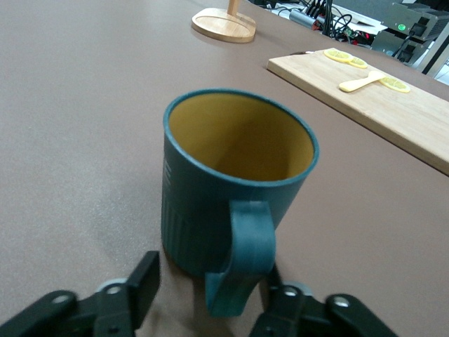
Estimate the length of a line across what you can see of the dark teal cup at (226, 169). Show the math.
Physical size ≈ 12.0 cm
Edges: (185, 270), (258, 95)
Apparent size = √((258 − 185)² + (270 − 95)²) = 190 px
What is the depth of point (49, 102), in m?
0.280
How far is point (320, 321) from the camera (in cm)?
10.3
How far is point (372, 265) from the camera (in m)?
0.213
